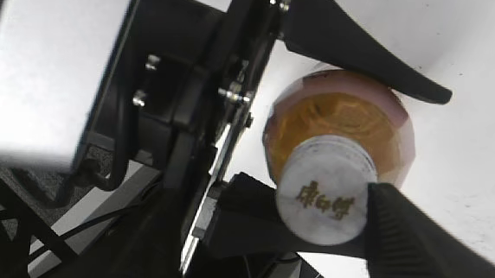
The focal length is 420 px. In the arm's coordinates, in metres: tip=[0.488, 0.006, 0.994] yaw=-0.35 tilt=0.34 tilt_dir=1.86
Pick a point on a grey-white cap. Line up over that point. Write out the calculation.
Grey-white cap: pixel (327, 172)
Spot straight below the gripper: (279, 211)
Error right in the image ≈ 0.014 m
Error up in the image ≈ 0.014 m
Image right, in the arm's axes = (cos(yaw), sin(yaw)) = (cos(-0.35), sin(-0.35)) = (0.939, -0.343)
Image up, in the arm's axes = (-sin(yaw), cos(yaw)) = (0.343, 0.939)
Move = error right · image right + error up · image up = 0.014 · (0.939, -0.343) + 0.014 · (0.343, 0.939) = (0.018, 0.008) m
New position = tip + move = (0.488, 0.006) + (0.018, 0.008) = (0.506, 0.014) m
Distance to move = √(0.018² + 0.008²) = 0.01970 m
Lined up before the move (within 0.02 m)? 0.01970 < 0.02, so yes
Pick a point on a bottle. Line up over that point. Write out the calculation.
Bottle: pixel (318, 150)
Spot straight below the gripper: (279, 211)
Error right in the image ≈ 0.011 m
Error up in the image ≈ 0.019 m
Image right, in the arm's axes = (cos(yaw), sin(yaw)) = (cos(-0.35), sin(-0.35)) = (0.939, -0.343)
Image up, in the arm's axes = (-sin(yaw), cos(yaw)) = (0.343, 0.939)
Move = error right · image right + error up · image up = 0.011 · (0.939, -0.343) + 0.019 · (0.343, 0.939) = (0.017, 0.014) m
New position = tip + move = (0.488, 0.006) + (0.017, 0.014) = (0.505, 0.020) m
Distance to move = √(0.017² + 0.014²) = 0.022 m
Lined up before the move (within 0.02 m)? 0.022 ≥ 0.02, so no
